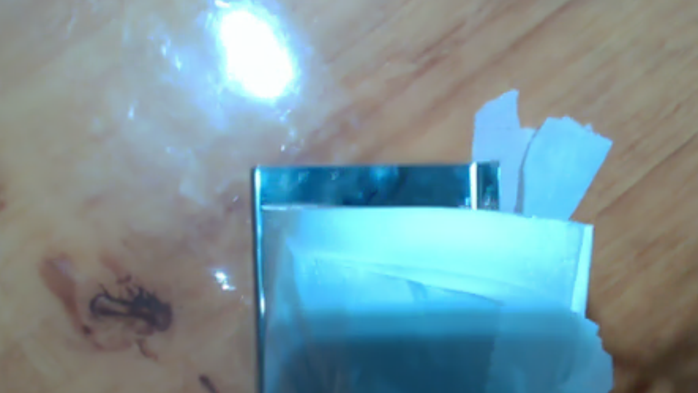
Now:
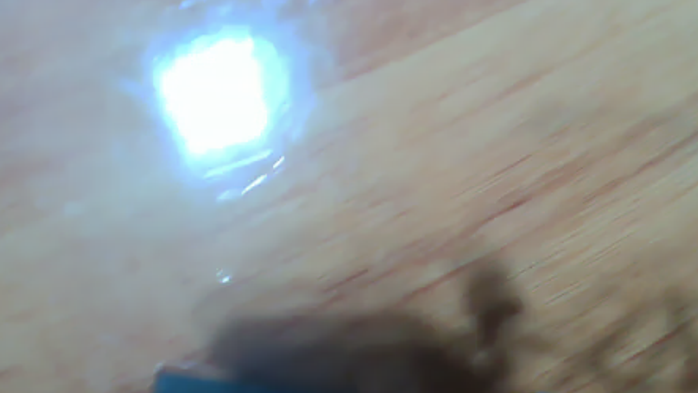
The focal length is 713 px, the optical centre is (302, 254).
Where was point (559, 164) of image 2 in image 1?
out of view
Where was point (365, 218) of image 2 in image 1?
out of view
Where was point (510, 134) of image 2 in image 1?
out of view
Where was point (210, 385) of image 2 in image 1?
[315, 173]
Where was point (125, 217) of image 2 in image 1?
[191, 5]
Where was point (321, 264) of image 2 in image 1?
[408, 21]
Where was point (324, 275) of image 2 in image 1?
[413, 33]
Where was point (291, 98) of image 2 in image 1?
out of view
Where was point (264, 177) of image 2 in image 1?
out of view
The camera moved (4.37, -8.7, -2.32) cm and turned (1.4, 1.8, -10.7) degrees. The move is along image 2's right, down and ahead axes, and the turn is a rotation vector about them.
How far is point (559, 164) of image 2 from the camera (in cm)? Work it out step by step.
In image 1: out of view, so can't triangulate
Estimated depth ≈ 33.7 cm
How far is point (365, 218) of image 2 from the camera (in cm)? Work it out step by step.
In image 1: out of view, so can't triangulate
Estimated depth ≈ 33.2 cm
